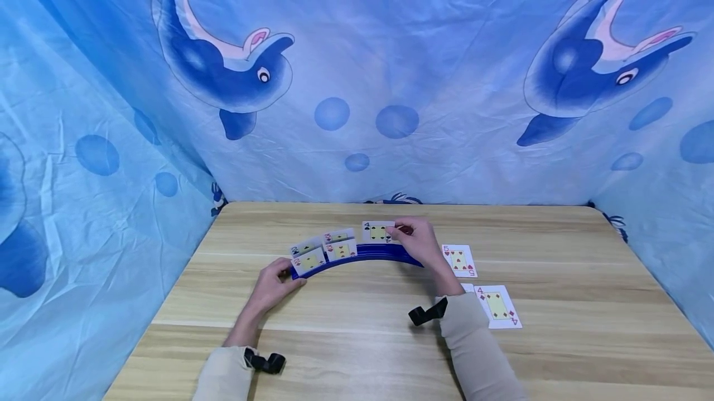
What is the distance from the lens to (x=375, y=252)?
569 millimetres

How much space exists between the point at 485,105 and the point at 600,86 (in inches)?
7.36

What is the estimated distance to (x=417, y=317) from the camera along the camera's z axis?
431 mm

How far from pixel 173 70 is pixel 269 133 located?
0.639 ft

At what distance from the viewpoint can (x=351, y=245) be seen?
0.543m

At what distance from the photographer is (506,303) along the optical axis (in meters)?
0.504

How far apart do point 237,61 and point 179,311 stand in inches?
21.17

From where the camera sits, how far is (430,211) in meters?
0.685

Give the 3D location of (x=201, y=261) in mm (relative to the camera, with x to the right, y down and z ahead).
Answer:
(-367, 156, 589)

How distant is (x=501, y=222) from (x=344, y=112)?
47.2 centimetres

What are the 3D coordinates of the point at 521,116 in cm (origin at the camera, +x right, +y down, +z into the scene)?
(30.8, -18.2, 50.5)

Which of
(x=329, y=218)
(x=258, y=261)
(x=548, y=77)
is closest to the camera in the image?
(x=548, y=77)

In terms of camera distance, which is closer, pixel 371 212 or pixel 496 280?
pixel 496 280

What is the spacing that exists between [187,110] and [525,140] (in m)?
0.699

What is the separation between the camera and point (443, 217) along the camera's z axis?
65.8 cm

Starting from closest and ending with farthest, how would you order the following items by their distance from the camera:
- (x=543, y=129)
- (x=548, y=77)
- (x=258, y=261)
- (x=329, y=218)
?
(x=548, y=77) → (x=543, y=129) → (x=258, y=261) → (x=329, y=218)

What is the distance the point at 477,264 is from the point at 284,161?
51.2cm

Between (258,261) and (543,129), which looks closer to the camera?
(543,129)

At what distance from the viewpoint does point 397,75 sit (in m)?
0.449

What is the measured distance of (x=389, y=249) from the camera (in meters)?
0.563

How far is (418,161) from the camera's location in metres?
0.605

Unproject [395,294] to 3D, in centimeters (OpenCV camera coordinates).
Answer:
(6.5, 21.3, 52.4)

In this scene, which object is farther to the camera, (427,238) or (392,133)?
(392,133)
